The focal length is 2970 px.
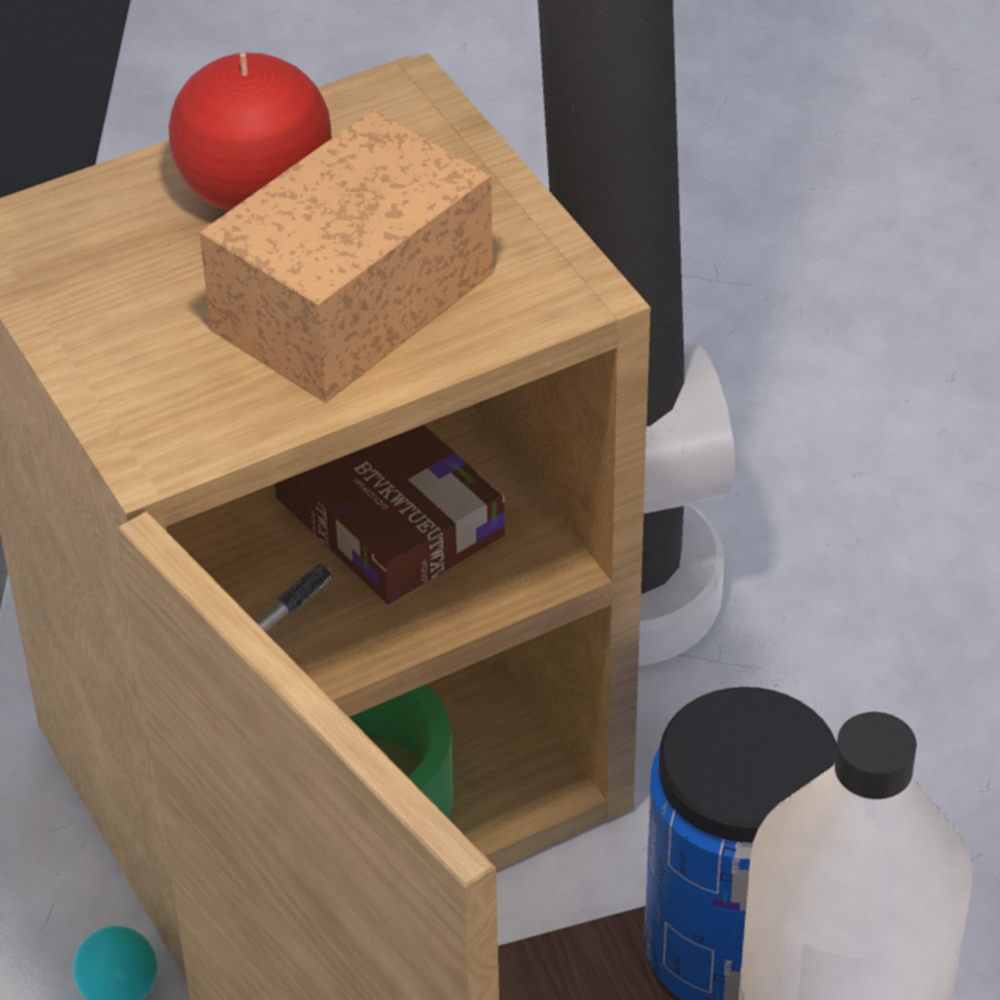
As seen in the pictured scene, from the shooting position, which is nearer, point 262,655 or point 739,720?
point 262,655

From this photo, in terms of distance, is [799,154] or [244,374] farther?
[799,154]

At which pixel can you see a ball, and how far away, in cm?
(115,965), 139.2 cm

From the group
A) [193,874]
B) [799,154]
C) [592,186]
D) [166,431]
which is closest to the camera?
[166,431]

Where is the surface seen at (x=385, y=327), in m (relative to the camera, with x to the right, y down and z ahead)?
(-0.047, -0.071, 1.216)

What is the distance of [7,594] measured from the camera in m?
1.602

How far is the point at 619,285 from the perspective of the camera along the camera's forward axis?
1.255m

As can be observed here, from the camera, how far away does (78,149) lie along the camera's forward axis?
9.987 ft

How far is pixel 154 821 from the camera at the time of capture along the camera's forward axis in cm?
134.8

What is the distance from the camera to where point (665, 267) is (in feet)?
4.668

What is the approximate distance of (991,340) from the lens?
173.0 centimetres

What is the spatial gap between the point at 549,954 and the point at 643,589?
0.213 m

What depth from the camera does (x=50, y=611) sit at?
138.8cm

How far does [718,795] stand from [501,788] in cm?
19.8

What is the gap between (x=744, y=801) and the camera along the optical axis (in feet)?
4.294

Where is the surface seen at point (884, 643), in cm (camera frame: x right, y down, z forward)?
(20.3, 7.6, 157.1)

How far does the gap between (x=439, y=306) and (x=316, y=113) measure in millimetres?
100

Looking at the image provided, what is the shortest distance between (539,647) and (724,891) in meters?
0.199
